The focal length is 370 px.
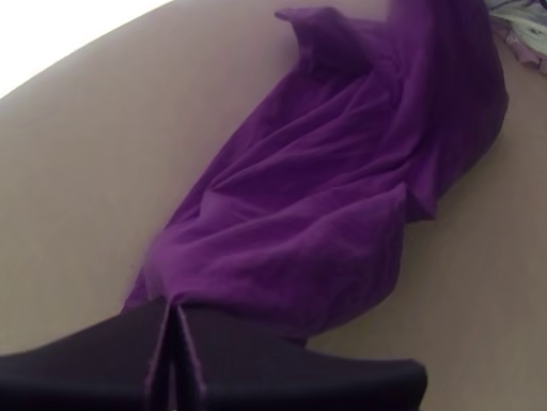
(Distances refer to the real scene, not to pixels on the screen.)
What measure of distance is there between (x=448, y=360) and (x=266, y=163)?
243mm

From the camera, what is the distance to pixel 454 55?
30.8 centimetres

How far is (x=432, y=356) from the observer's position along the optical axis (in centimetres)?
29.3

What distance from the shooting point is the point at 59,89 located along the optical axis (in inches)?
12.92

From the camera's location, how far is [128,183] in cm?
30.3

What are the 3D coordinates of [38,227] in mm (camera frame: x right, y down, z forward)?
(-203, 19, 275)

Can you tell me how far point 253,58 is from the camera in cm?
37.5

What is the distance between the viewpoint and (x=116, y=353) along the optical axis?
0.05m

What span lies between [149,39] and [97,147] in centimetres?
14.8

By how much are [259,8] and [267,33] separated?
0.05m

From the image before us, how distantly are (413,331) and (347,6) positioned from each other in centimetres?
38.8

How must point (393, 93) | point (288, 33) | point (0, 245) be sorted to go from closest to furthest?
point (0, 245)
point (393, 93)
point (288, 33)

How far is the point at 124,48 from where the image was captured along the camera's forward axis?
35.8 centimetres

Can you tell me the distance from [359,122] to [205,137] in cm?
13.9

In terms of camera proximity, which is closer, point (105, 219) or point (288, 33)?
point (105, 219)

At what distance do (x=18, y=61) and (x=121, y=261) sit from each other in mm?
475

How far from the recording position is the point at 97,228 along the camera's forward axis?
0.932ft

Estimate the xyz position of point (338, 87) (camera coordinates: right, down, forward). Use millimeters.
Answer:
(68, -114, 349)

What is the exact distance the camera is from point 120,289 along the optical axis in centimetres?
27.0

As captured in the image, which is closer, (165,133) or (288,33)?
(165,133)

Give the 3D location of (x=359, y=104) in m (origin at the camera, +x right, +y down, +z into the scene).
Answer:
(0.081, -0.088, 0.318)

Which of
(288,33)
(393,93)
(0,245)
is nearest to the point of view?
(0,245)
